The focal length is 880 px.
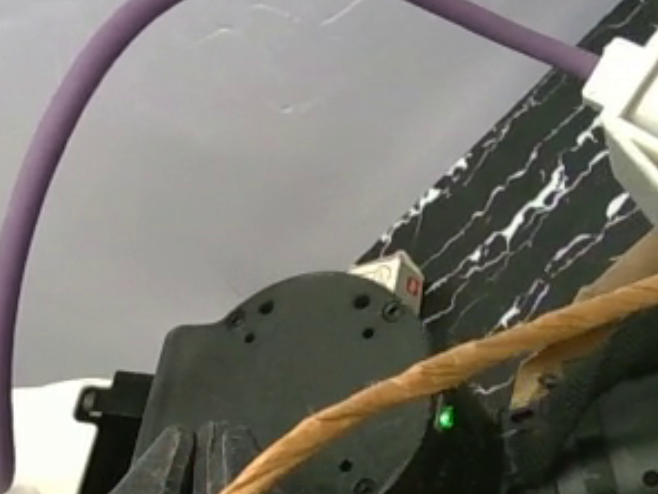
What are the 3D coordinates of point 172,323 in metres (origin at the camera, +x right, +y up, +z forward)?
(-0.142, -0.070, 0.779)

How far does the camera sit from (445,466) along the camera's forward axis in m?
0.167

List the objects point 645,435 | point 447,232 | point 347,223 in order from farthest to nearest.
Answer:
point 347,223, point 447,232, point 645,435

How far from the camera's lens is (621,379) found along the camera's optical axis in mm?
214

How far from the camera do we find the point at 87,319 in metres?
0.756

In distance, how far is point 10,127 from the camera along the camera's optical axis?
637mm

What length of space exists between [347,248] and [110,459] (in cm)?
53.2

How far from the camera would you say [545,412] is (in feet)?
0.710

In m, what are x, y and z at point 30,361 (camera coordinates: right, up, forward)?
(-0.271, -0.103, 0.766)

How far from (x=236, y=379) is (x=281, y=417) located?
1.5 centimetres

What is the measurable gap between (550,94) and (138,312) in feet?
1.251

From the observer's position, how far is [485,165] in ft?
2.270

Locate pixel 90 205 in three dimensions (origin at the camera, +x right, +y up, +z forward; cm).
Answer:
(-19.2, 3.2, 69.2)

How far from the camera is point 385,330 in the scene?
0.549 feet

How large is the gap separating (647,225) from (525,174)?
0.117 meters

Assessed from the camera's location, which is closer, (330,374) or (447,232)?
(330,374)

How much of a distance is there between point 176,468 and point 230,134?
0.589 m

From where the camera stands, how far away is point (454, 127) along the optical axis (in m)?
0.721

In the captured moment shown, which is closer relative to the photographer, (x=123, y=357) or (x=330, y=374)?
(x=330, y=374)

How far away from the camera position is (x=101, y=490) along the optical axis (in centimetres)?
25.6

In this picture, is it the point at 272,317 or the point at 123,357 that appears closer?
the point at 272,317

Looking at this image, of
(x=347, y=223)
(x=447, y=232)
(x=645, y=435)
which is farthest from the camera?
(x=347, y=223)

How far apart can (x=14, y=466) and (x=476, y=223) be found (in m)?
0.470
